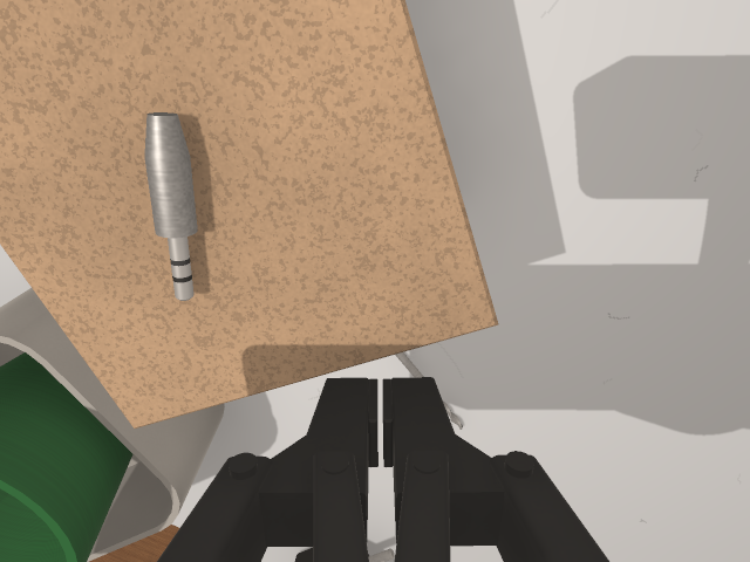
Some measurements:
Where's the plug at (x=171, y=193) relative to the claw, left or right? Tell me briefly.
From what I can see, left.
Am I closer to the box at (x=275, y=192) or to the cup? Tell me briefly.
Go with the box.
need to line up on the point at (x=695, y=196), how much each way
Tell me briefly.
Just 113 millimeters right and 28 millimeters up.
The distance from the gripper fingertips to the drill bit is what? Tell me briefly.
The drill bit is 97 millimeters away.
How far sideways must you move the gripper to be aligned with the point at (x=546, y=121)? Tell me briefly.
For the point at (x=546, y=121): 56 millimeters right.
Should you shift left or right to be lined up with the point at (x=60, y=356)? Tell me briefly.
My answer: left.
